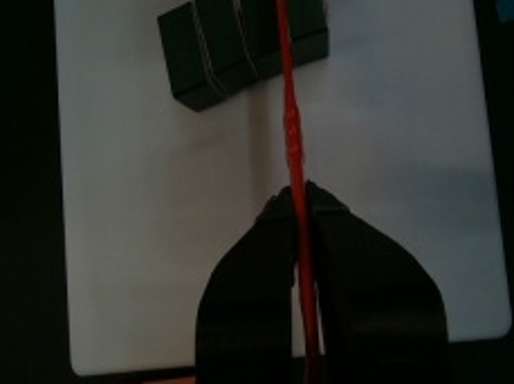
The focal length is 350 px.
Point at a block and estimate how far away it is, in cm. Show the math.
Position in the image: (191, 84)
Endpoints: (167, 66), (203, 53)
Apparent size = √((203 − 167)² + (66 − 53)²) = 38 px
Actual size ≈ 2.1 cm
Distance from the camera = focal length × actual size ÷ apparent size = 350 × 2.1 ÷ 38 = 19.3 cm
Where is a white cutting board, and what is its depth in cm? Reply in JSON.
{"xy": [155, 192], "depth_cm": 22.6}
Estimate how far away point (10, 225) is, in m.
0.241
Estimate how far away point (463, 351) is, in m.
0.197
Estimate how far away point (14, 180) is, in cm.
24.2
